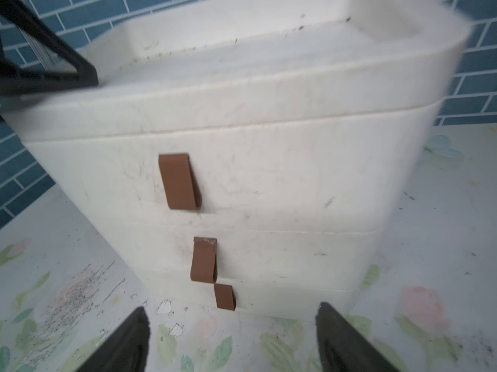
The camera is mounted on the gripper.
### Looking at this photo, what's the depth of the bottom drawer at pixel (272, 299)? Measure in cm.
22.7 cm

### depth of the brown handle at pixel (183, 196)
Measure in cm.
13.9 cm

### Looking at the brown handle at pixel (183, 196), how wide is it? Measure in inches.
0.8 in

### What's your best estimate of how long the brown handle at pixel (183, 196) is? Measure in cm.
3.6 cm

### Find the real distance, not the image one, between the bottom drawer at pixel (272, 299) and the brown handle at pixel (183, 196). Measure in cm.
15.8 cm

